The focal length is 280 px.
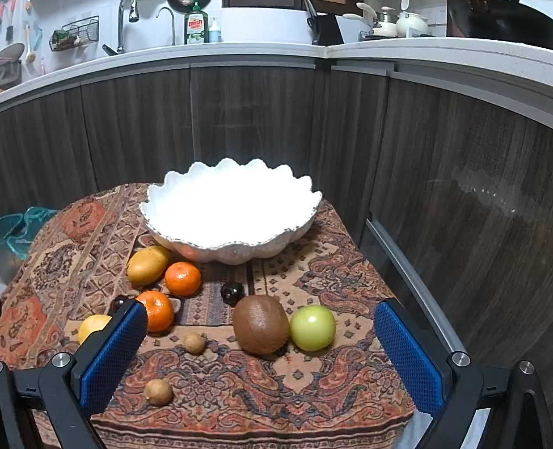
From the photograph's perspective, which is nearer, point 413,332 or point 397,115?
point 413,332

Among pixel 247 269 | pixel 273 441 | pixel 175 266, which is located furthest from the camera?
pixel 247 269

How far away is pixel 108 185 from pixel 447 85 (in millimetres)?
1050

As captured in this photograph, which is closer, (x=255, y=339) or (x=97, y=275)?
(x=255, y=339)

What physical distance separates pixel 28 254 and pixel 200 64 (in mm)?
702

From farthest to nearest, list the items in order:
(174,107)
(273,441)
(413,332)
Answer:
1. (174,107)
2. (273,441)
3. (413,332)

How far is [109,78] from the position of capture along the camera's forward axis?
0.682 meters

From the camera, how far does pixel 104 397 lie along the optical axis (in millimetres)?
61

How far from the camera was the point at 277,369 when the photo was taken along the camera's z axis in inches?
9.78

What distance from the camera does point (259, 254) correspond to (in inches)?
13.72

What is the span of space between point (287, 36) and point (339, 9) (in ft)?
1.280

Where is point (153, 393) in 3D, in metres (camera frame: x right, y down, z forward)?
(-0.108, 0.153, 0.196)

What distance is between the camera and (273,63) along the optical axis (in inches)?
29.67

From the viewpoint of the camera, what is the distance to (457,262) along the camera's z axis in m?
0.335

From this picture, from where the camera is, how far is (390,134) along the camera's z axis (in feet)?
1.638

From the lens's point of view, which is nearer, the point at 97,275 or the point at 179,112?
the point at 97,275

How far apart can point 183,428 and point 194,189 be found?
1.361 feet

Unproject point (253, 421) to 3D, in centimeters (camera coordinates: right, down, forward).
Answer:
(-1.7, 16.6, 18.8)

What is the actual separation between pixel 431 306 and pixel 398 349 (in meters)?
0.388

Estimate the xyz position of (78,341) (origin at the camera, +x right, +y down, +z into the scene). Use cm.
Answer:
(-22.6, 13.8, 23.7)

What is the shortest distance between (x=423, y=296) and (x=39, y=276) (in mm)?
634

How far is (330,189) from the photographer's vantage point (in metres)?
0.869

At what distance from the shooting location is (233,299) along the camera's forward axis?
313 millimetres
